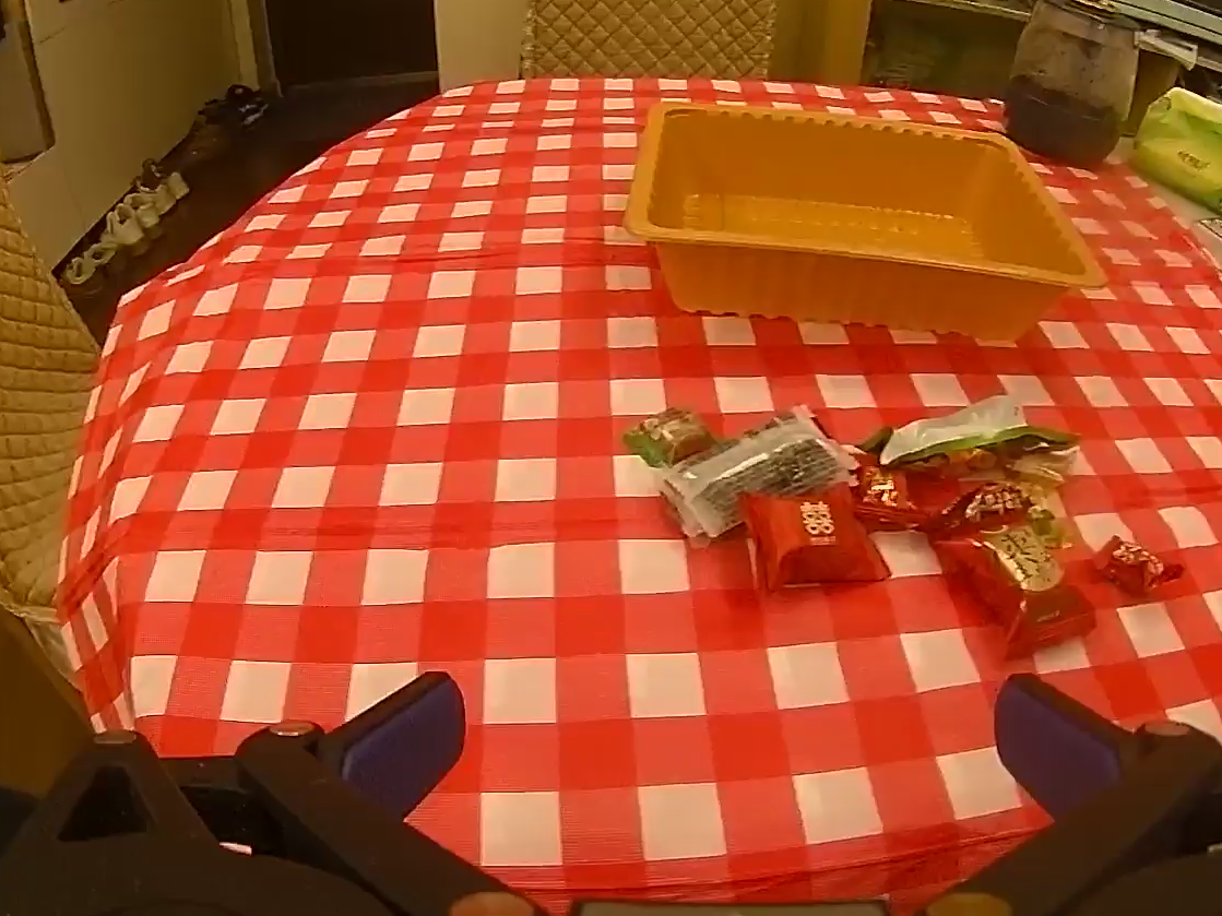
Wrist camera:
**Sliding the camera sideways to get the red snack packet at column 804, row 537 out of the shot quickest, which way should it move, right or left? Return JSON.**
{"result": "left"}

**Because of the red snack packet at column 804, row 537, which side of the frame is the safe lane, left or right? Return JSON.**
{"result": "left"}

